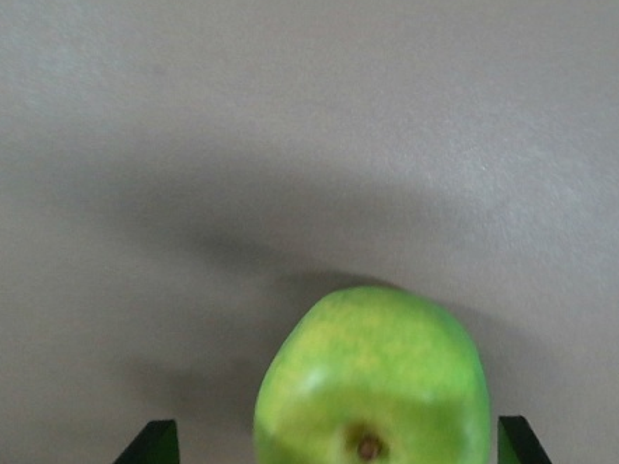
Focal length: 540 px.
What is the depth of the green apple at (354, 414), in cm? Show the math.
Actual size: about 7.2 cm
Endpoints: (255, 414), (489, 414)
Size in pixels = 489 - 255 = 234 px
Depth = focal length * actual size / size in pixels = 540 * 7.2 / 234 = 16.6 cm
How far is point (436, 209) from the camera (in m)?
0.21
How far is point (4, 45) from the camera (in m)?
0.22
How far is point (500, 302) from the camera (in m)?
0.22
